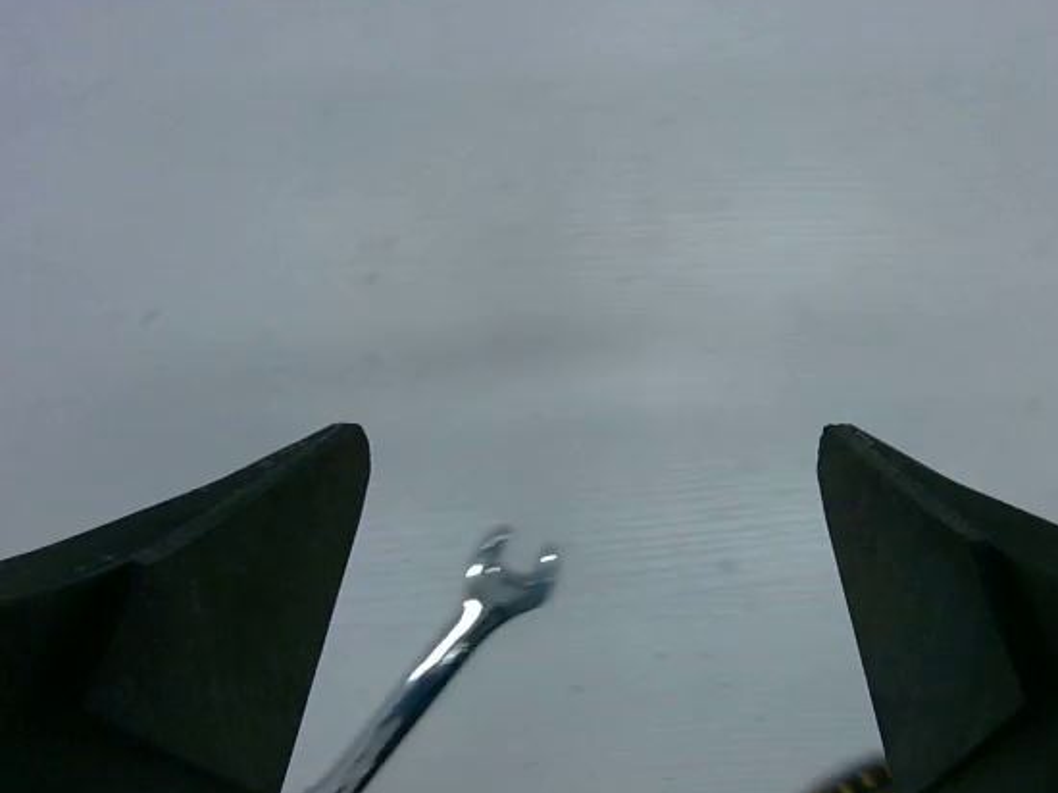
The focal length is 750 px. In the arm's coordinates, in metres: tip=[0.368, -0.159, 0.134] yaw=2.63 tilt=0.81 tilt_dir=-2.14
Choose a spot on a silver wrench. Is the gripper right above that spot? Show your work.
Silver wrench: at (497, 595)
Going straight down, the gripper lands at: (584, 373)
Offset right in the picture ≈ -0.034 m
Offset up in the picture ≈ -0.086 m
Picture right, in the arm's axes = (cos(yaw), sin(yaw)) = (cos(2.63), sin(2.63)) = (-0.872, 0.490)
Picture up, in the arm's axes = (-sin(yaw), cos(yaw)) = (-0.490, -0.872)
Move = offset right × picture right + offset up × picture up = -0.034 × (-0.872, 0.490) + (-0.086) × (-0.490, -0.872) = (0.072, 0.058) m
Goal = tip + move = (0.368, -0.159) + (0.072, 0.058) = (0.440, -0.101) m
Distance to move = √(0.072² + 0.058²) = 0.092 m
Lined up (within 0.02 m)? 0.092 ≥ 0.02, so no
